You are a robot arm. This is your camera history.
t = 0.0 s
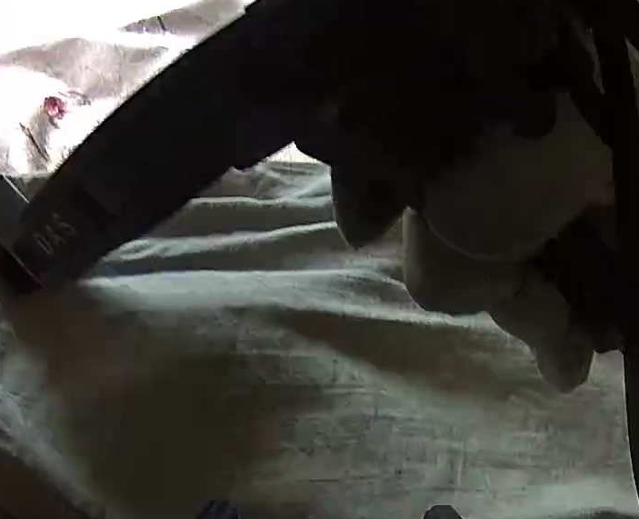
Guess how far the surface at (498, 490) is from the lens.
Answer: 159 mm
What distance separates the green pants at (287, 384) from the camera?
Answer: 168 mm
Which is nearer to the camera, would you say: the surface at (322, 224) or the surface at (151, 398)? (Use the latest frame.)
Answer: The surface at (151, 398)
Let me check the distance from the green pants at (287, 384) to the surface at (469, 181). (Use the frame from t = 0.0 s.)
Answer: 75 mm
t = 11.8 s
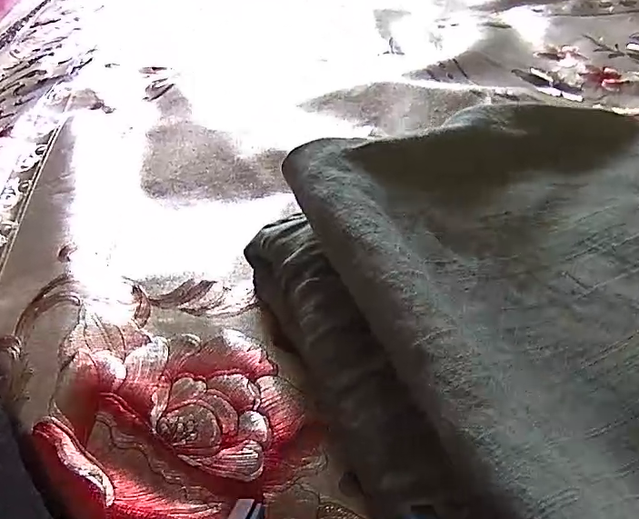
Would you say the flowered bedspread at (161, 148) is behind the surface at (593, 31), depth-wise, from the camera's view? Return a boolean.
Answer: False
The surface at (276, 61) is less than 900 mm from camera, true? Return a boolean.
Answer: True
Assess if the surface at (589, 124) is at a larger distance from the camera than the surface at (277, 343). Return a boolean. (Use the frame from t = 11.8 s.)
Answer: True
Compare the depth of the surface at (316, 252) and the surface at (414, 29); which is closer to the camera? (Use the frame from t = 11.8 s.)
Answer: The surface at (316, 252)
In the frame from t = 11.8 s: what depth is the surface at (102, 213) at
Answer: 296 mm
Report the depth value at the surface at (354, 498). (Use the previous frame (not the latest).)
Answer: 151 mm
